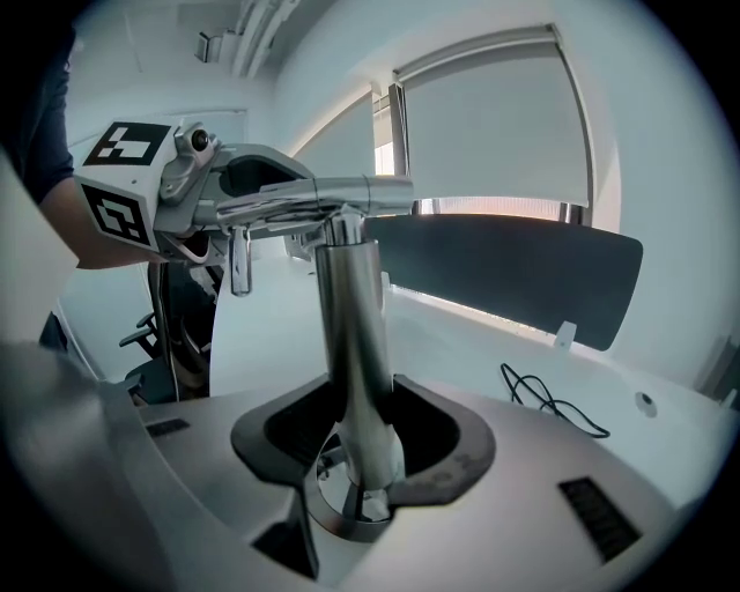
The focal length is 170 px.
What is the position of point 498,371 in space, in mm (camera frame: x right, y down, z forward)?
(230, 140, 255)

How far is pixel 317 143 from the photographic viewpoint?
1.016m

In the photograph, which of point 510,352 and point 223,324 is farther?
point 223,324

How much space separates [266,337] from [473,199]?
0.940 m

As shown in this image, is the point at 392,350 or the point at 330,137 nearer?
the point at 392,350

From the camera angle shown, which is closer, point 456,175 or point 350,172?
point 456,175

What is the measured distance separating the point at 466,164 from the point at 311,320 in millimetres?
767

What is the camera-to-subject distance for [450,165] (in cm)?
56.2

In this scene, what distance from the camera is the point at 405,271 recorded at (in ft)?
1.875

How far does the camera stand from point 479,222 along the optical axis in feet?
1.165

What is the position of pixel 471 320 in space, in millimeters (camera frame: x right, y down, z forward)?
(264, 72, 416)

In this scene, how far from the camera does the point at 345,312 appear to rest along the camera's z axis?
6.5cm

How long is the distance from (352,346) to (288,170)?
0.160 metres

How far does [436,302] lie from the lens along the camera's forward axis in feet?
1.687

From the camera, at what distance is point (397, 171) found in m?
0.739

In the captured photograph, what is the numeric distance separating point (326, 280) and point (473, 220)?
17.01 inches

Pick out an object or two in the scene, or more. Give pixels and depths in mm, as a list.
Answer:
- upright lamp post (353,347): 69 mm

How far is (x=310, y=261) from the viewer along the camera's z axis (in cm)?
120.5
